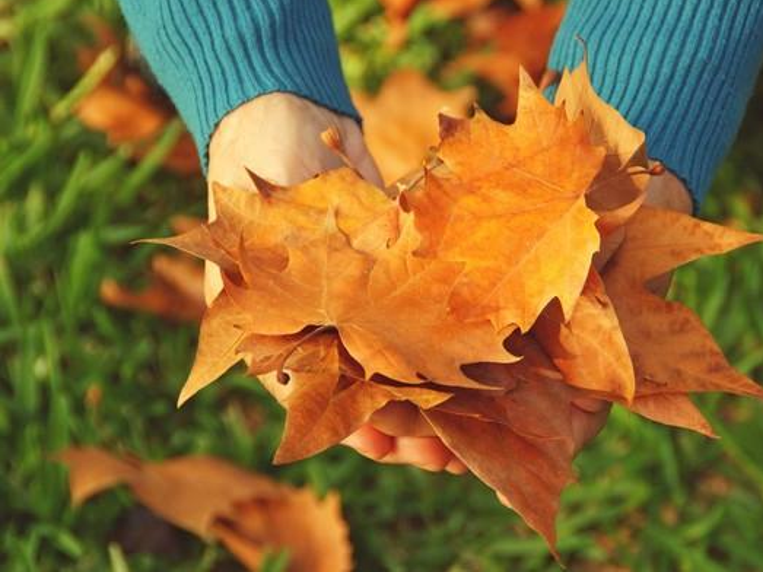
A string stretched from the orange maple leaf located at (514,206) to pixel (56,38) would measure 19.5 inches.
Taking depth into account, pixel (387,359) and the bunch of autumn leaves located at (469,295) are 1.7 inches apart.
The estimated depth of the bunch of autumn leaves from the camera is 31.4 inches.
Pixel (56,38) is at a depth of 47.4 inches.
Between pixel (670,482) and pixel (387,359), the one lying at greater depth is pixel (670,482).
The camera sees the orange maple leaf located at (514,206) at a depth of 31.6 inches.
